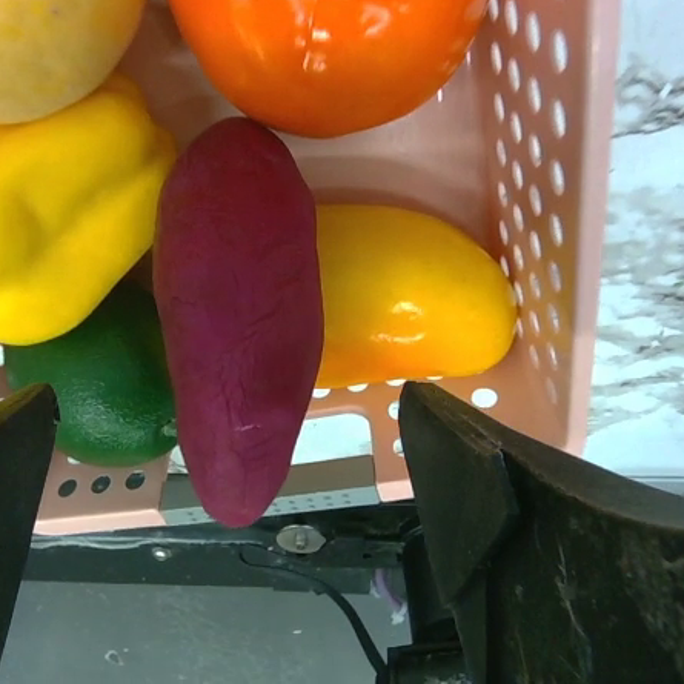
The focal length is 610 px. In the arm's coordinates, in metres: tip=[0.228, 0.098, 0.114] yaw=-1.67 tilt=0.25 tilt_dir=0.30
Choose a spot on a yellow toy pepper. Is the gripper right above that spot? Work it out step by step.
Yellow toy pepper: pixel (8, 226)
Where the gripper would land: (227, 392)
Gap right in the picture ≈ -0.061 m
Gap up in the picture ≈ 0.026 m
Picture right, in the arm's axes = (cos(yaw), sin(yaw)) = (cos(-1.67), sin(-1.67)) = (-0.099, -0.995)
Picture up, in the arm's axes = (-sin(yaw), cos(yaw)) = (0.995, -0.099)
Move = gap right × picture right + gap up × picture up = -0.061 × (-0.099, -0.995) + 0.026 × (0.995, -0.099) = (0.032, 0.058) m
Target = tip + move = (0.228, 0.098) + (0.032, 0.058) = (0.260, 0.156) m
Length of the move = √(0.032² + 0.058²) = 0.066 m
Lined up (within 0.02 m)? 0.066 ≥ 0.02, so no
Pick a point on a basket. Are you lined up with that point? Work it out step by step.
Basket: pixel (503, 154)
Where the gripper would land: (227, 392)
Gap right in the picture ≈ 0.079 m
Gap up in the picture ≈ 0.031 m
Picture right, in the arm's axes = (cos(yaw), sin(yaw)) = (cos(-1.67), sin(-1.67)) = (-0.099, -0.995)
Picture up, in the arm's axes = (-sin(yaw), cos(yaw)) = (0.995, -0.099)
Move = gap right × picture right + gap up × picture up = 0.079 × (-0.099, -0.995) + 0.031 × (0.995, -0.099) = (0.023, -0.082) m
Target = tip + move = (0.228, 0.098) + (0.023, -0.082) = (0.251, 0.016) m
Length of the move = √(0.023² + (-0.082)²) = 0.085 m
Lined up (within 0.02 m)? 0.085 ≥ 0.02, so no
